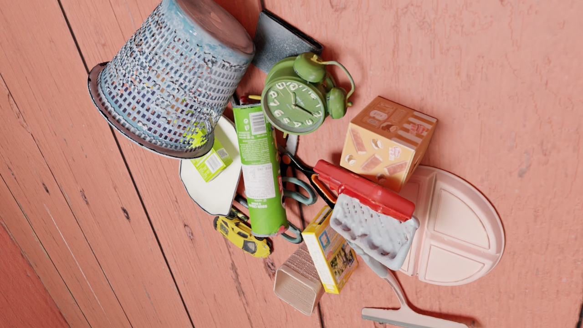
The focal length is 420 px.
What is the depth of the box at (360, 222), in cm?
62.8
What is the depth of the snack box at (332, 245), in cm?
77.6
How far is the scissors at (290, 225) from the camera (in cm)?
81.2
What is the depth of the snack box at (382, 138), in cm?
58.7
